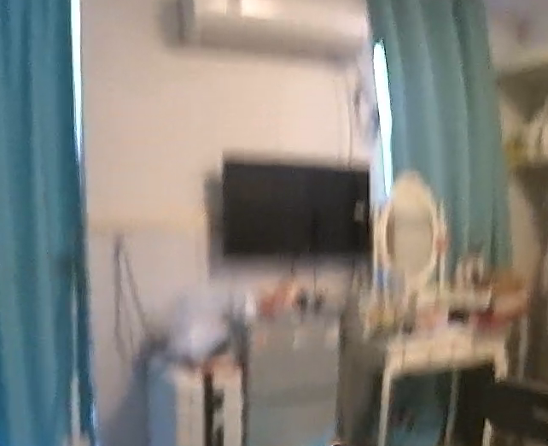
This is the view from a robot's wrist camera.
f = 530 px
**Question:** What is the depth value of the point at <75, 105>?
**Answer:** 1.957 m, roughly.

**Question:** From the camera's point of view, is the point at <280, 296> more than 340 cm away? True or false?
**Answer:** false

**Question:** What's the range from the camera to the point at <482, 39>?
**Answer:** Its depth is about 2.648 m.

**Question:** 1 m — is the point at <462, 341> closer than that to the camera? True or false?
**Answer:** false

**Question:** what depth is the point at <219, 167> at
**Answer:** I'd estimate 2.139 m.

